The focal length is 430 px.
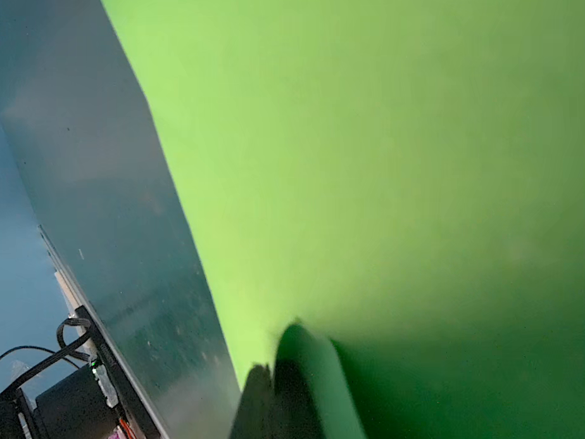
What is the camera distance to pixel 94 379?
0.40 meters

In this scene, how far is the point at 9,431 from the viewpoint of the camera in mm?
357

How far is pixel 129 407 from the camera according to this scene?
1.164 ft

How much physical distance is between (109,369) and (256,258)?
353 millimetres

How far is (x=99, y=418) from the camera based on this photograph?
1.295 ft

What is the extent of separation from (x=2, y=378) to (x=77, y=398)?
0.37m

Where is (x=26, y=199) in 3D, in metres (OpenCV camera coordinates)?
(-0.379, -0.029, 0.582)

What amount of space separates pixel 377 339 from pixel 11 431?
0.40m

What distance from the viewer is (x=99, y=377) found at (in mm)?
398

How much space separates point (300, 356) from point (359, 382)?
0.01 metres

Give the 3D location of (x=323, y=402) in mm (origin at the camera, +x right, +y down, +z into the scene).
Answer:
(6, 31, 88)

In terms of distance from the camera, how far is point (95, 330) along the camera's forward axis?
424mm

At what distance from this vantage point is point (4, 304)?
62.1cm

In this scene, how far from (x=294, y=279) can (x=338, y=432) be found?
27 millimetres

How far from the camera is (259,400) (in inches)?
3.36

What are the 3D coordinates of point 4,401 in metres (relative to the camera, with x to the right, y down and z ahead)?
(-0.244, 0.140, 0.370)

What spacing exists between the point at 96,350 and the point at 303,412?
397 mm

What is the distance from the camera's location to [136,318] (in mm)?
242
